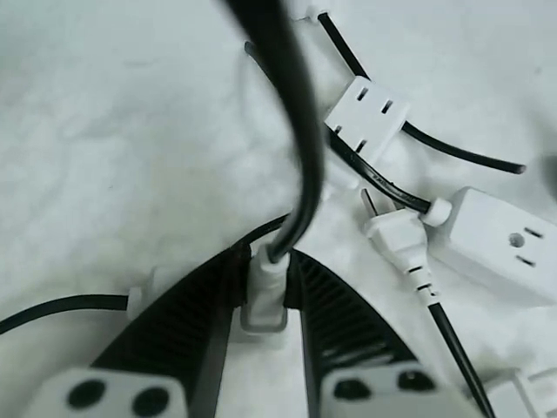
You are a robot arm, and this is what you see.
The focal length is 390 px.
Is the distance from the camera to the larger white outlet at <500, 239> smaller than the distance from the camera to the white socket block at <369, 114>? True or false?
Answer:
true
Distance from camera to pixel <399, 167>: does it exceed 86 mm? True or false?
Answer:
true
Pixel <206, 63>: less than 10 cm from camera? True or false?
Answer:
false
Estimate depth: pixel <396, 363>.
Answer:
Estimated at 8.2 cm.
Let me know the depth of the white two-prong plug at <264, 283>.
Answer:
The white two-prong plug at <264, 283> sits about 12.4 cm away.
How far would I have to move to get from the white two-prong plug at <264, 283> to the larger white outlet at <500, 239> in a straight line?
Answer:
9.1 cm
